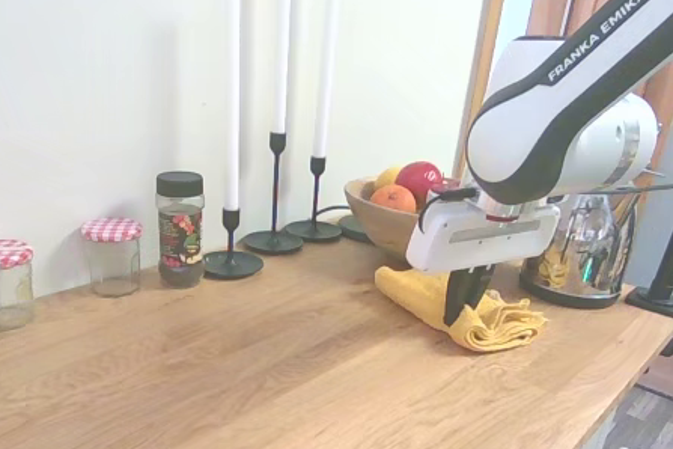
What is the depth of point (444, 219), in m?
0.63
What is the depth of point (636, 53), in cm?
40.7
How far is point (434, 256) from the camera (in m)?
0.66
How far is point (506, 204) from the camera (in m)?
0.53
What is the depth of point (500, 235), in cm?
68.6
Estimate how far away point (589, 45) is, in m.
0.43
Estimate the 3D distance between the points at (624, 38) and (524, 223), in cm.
30.4
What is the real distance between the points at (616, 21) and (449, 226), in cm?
25.9
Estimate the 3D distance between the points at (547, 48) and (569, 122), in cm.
14.6
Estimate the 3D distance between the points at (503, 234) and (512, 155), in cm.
21.5
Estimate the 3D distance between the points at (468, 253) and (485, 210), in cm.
5.8
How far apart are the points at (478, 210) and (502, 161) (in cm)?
15.9
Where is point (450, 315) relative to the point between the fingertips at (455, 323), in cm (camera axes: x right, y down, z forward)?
-0.9, -1.0, -0.9
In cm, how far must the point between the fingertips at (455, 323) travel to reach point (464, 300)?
4.7
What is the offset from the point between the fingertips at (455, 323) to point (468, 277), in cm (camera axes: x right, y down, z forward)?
-0.1, -5.7, -5.6
